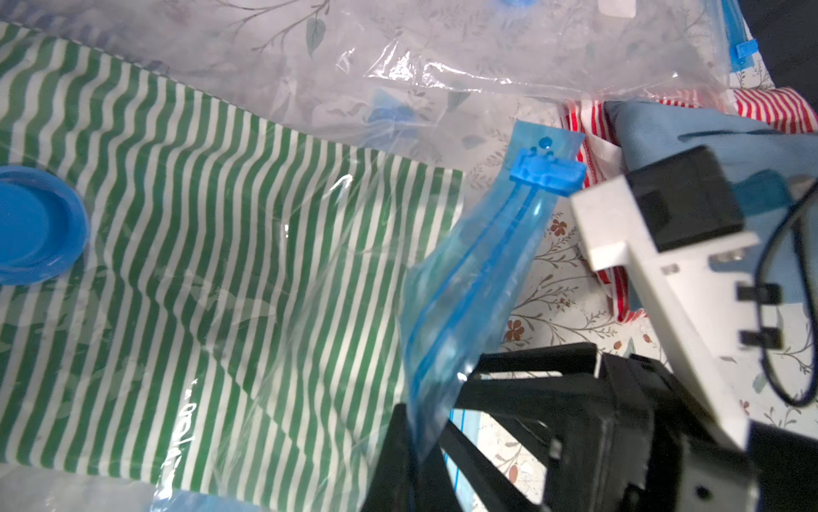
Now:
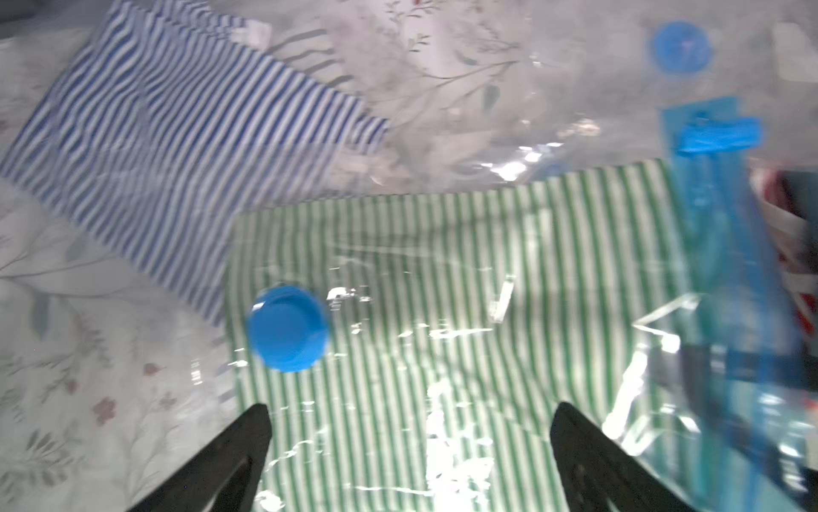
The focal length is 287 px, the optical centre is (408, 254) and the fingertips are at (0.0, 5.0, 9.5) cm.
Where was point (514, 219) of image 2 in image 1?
[319, 173]
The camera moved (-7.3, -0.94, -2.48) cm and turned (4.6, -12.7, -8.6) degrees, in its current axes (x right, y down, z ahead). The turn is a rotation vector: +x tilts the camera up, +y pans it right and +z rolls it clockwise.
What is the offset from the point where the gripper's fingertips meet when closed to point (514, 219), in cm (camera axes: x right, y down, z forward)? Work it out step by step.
Match in image 1: (319, 173)
Lens distortion: small
With the camera's turn undone = (319, 173) rotated by (-4.6, 12.7, 8.6) degrees = (397, 193)
Disparity in x = 397 - 514 = -117 px
Pixels from centre = 397 - 408 = -11 px
Depth = (focal length · move right - pixels from centre · move ahead) / disparity = (287 · (-7.3) - (-11) · (-2.48)) / (-117) = (-2095.1 - 27.28) / (-117) = -2122.38 / (-117) = 18.1 cm
Right of the camera = (x - centre x) · depth / focal length = (514 - 408) · 18.1 / 287 = 6.7 cm
Down from the camera = (y - centre y) · depth / focal length = (219 - 254) · 18.1 / 287 = -2.2 cm
From the fingertips = (right, down, depth) - fingertips = (6.7, -2.2, 18.1) - (0.0, 5.0, 9.5) = (6.7, -7.2, 8.6) cm
Would closing now pinch that exact spot? no
